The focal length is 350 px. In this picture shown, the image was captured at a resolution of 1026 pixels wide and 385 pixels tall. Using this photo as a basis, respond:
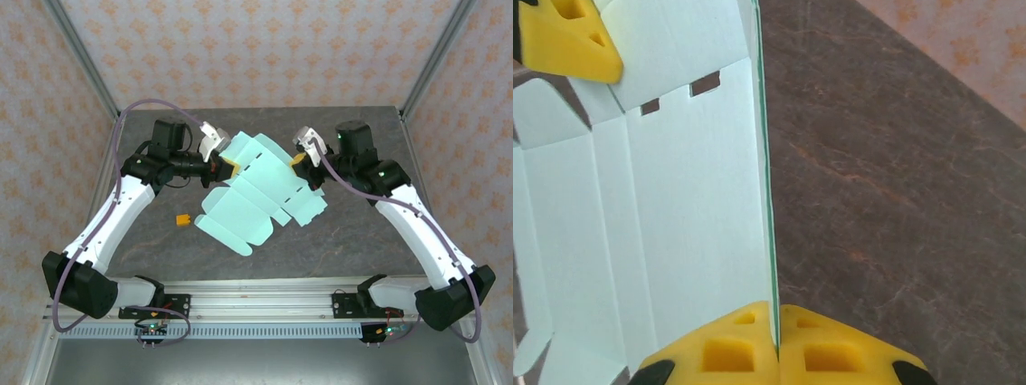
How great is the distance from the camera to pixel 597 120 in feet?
0.623

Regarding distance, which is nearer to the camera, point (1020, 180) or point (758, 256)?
point (758, 256)

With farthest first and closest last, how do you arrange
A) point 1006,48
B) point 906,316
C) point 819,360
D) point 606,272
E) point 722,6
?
point 1006,48, point 906,316, point 606,272, point 722,6, point 819,360

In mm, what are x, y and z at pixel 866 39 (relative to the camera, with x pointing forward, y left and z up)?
(632, -178, 279)

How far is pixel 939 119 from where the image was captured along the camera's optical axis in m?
0.526

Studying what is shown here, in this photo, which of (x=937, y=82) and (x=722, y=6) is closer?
(x=722, y=6)

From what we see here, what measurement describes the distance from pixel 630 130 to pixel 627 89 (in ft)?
0.063

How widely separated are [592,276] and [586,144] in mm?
80

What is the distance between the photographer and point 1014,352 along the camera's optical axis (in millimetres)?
356

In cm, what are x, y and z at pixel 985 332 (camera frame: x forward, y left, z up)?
(36.8, -23.1, -14.9)

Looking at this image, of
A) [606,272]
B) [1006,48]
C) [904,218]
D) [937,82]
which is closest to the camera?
[606,272]

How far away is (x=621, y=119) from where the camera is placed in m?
0.175

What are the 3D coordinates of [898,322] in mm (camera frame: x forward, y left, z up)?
(375, -139, -140)

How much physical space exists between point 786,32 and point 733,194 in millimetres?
599

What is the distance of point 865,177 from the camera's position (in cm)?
47.4

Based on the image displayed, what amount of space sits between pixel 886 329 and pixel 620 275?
28.9 cm

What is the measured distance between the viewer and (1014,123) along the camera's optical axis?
523 millimetres

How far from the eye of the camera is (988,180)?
468mm

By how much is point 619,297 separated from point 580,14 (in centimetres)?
14.4

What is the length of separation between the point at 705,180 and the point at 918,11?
62.6 centimetres

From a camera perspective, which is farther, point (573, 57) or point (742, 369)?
point (573, 57)

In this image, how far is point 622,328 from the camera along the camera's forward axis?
206 mm

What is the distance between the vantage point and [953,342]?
0.364m
